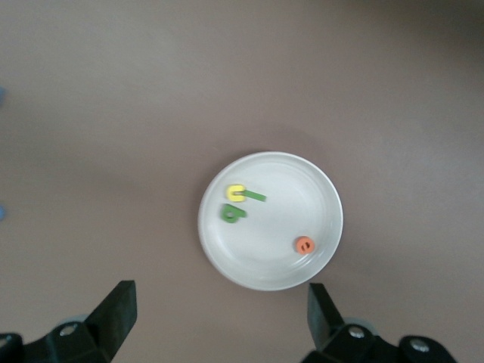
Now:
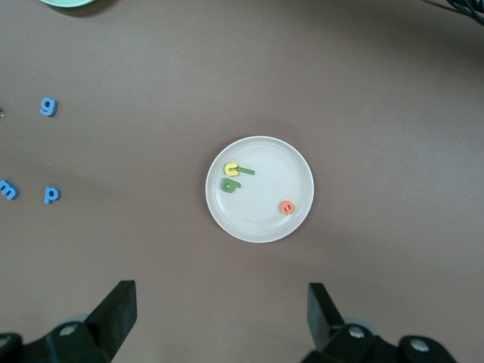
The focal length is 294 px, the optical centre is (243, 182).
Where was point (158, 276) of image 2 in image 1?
hidden
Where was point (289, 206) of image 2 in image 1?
[307, 244]
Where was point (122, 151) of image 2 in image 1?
[90, 160]
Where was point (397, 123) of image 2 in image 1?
[451, 145]
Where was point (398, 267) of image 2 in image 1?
[437, 323]
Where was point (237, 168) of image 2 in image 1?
[244, 192]
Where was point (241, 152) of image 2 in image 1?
[250, 171]
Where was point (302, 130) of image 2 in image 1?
[331, 146]
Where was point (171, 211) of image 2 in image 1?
[152, 242]
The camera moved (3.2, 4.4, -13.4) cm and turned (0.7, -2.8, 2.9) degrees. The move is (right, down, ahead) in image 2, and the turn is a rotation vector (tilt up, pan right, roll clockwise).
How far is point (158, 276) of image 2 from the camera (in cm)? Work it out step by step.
Match in image 1: hidden, so can't triangulate
Depth by eye ≈ 59.2 cm
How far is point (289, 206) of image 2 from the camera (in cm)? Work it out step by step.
Match in image 1: (307, 244)
Lens distortion: small
Corrected for the turn = (307, 244) rotated by (-0.7, 2.8, -2.9) degrees = (326, 245)
Disparity in y = 245 - 206 = 39 px
Pixels from centre = 245 - 182 = 63 px
Depth = (focal length * move down - pixels from centre * move ahead) / disparity = (294 * 4.4 - 63 * (-13.4)) / 39 = (1293.6 - (-844.2)) / 39 = 2137.8 / 39 = 54.8 cm
